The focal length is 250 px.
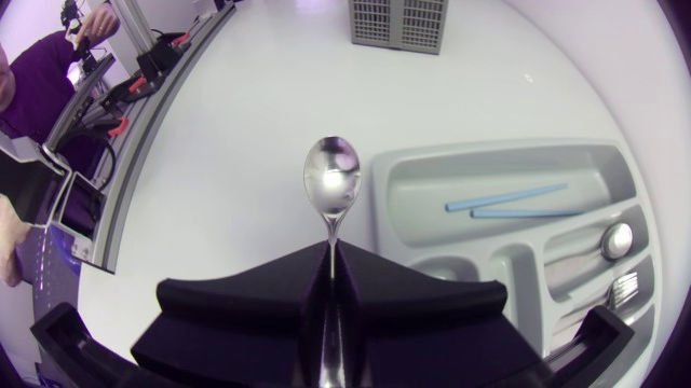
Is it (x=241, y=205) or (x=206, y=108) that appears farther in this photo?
(x=206, y=108)

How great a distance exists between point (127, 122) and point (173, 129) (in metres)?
0.090

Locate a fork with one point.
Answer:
(625, 290)

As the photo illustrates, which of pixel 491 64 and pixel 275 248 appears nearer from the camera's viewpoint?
pixel 275 248

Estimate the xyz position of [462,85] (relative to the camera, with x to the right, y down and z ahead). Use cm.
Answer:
(17.4, -13.2, 28.6)

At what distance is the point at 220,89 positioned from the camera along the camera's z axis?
329mm

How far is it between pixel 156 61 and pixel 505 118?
0.542 meters

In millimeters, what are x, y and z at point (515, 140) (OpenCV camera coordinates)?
(165, -38, 179)

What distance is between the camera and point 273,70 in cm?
33.5

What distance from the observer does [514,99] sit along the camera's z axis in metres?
0.269

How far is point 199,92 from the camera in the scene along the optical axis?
339 millimetres

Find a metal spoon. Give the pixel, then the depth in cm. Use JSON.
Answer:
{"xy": [332, 180], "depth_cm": 10.6}

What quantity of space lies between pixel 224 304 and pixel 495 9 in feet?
2.733

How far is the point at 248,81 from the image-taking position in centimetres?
33.0

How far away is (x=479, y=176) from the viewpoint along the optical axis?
20.6 centimetres

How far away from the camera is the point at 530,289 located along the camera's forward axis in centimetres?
12.7

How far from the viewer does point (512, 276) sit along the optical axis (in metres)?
0.150

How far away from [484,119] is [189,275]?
0.369 meters

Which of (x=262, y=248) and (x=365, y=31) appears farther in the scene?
(x=365, y=31)
